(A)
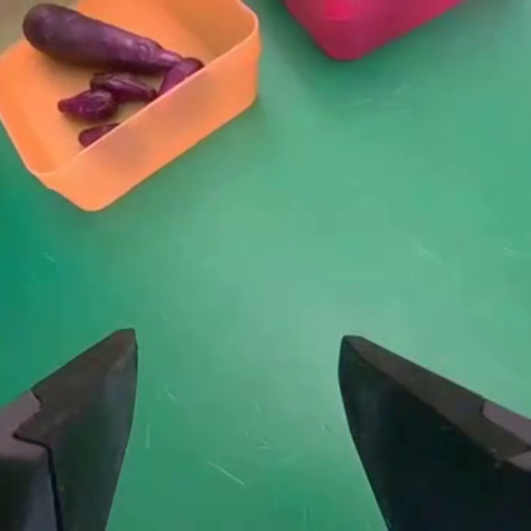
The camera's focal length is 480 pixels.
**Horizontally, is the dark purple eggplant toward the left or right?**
left

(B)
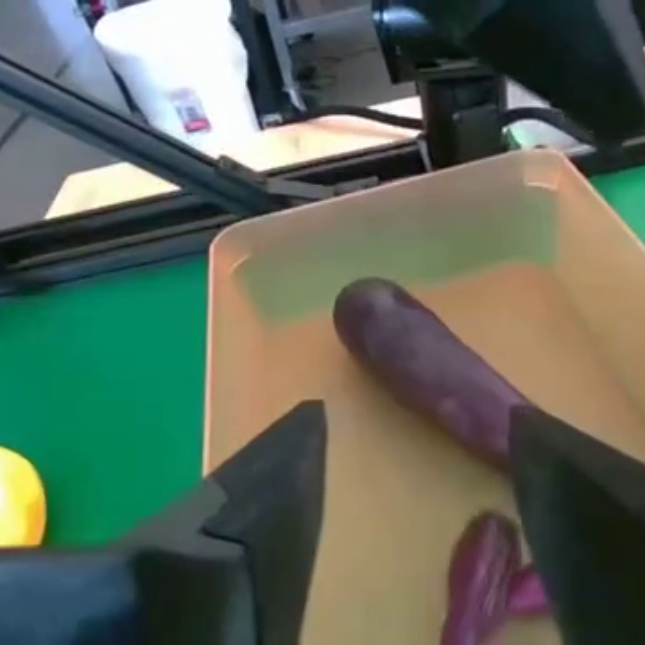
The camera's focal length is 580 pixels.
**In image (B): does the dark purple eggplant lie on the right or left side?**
right

